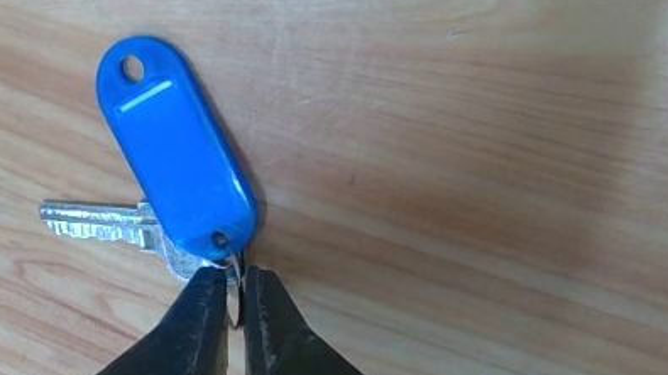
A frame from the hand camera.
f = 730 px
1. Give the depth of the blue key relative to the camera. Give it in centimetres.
14.3
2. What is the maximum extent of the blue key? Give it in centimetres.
4.8
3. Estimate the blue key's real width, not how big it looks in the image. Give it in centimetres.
2.0
